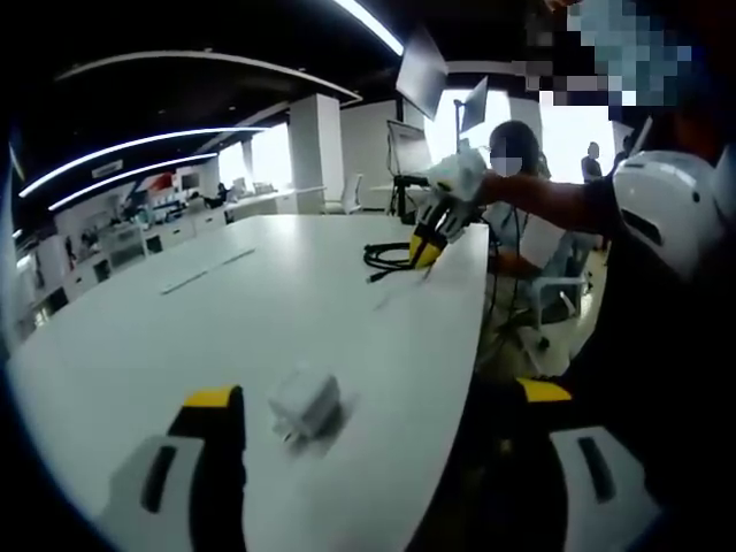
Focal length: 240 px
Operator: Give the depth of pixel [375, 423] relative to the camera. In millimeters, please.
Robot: About 165 millimeters
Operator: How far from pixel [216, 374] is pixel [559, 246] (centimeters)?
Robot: About 107.7 centimeters
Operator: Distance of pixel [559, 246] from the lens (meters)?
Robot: About 0.753 meters
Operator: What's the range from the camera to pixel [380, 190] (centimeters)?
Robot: About 242.9 centimeters
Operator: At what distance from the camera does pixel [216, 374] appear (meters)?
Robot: About 0.206 meters
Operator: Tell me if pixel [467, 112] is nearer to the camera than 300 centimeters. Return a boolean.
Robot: True
